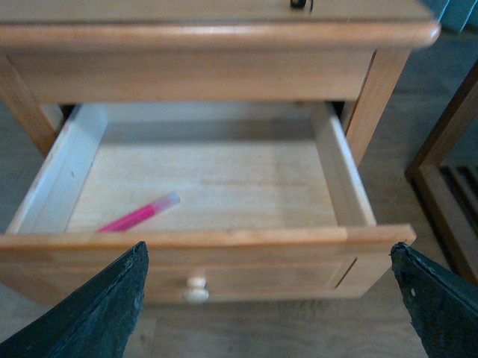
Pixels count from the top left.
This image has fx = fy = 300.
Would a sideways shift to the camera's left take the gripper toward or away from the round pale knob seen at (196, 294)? toward
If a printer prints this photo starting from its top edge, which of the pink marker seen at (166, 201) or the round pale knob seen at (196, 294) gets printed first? the pink marker
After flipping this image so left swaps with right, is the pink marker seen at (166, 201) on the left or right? right
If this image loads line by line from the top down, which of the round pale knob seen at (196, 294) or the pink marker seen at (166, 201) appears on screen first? the pink marker
